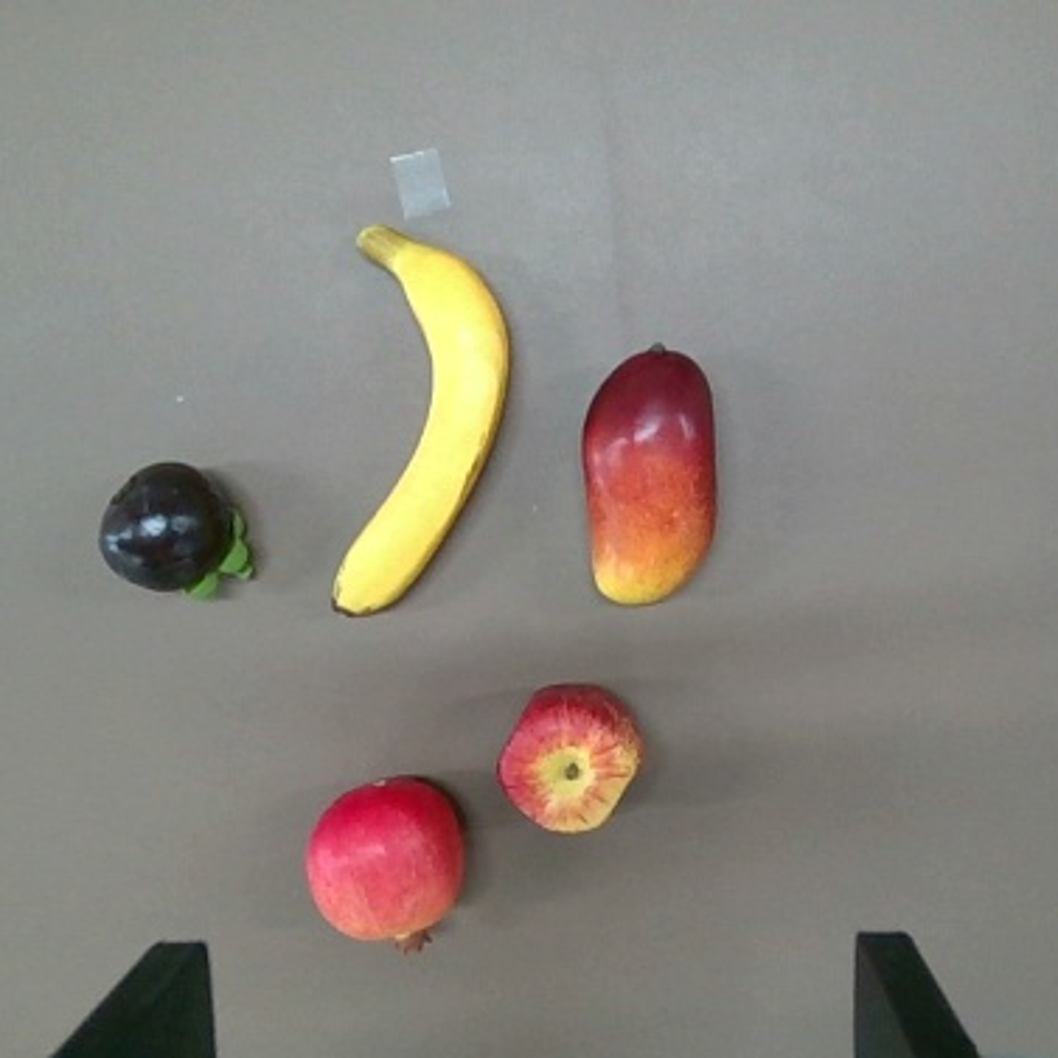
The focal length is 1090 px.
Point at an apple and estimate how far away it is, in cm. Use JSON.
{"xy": [573, 756], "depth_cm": 51.5}
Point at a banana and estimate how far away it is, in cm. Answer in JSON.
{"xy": [453, 307], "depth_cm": 51.4}
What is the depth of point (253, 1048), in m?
0.61
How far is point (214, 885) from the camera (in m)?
0.59
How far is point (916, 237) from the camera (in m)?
0.53
